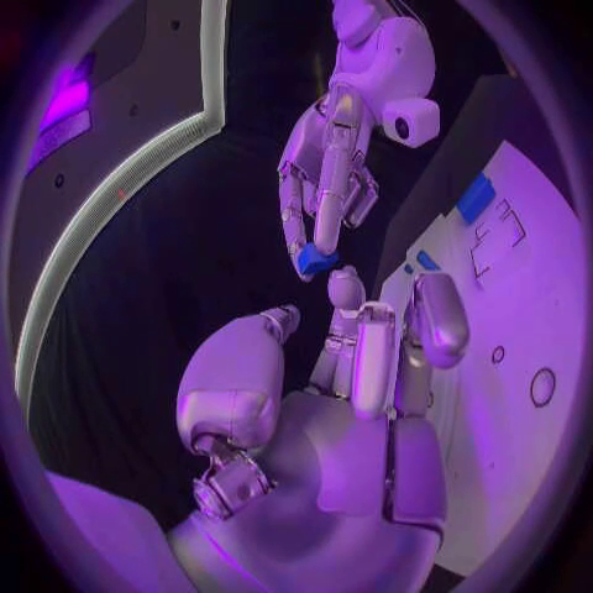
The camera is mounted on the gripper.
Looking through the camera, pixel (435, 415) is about 0.111m away.
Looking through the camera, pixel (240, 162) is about 0.860m away.
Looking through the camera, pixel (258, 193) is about 0.802m away.
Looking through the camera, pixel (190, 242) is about 0.650m away.
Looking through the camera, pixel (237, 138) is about 0.937m away.
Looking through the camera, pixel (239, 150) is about 0.897m away.
